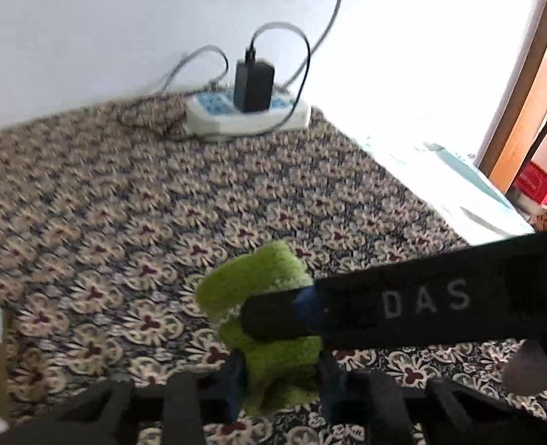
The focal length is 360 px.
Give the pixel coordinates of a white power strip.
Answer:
(245, 112)

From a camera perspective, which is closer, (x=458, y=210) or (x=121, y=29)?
(x=121, y=29)

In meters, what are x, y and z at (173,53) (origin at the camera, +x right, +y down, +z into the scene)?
(-0.171, -0.292, 0.561)

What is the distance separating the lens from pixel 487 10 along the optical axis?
0.774 metres

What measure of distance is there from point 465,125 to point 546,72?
465mm

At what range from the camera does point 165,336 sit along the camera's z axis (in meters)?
0.238

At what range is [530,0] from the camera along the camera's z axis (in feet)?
2.639

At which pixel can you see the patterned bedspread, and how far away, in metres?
(133, 214), 0.334 metres

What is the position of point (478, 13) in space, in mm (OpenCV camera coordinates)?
(553, -606, 773)

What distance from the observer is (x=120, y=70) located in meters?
0.529

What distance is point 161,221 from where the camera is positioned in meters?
0.331

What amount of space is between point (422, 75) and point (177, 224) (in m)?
0.803

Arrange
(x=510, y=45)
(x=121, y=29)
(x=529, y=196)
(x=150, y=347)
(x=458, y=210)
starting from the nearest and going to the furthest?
1. (x=150, y=347)
2. (x=121, y=29)
3. (x=458, y=210)
4. (x=510, y=45)
5. (x=529, y=196)

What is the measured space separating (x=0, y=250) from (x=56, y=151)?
0.623ft

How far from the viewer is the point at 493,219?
657 mm

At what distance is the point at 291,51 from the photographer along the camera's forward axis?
660 mm

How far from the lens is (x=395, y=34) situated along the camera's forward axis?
28.67 inches

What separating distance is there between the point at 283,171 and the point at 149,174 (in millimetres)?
156

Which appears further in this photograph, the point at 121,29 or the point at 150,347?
the point at 121,29
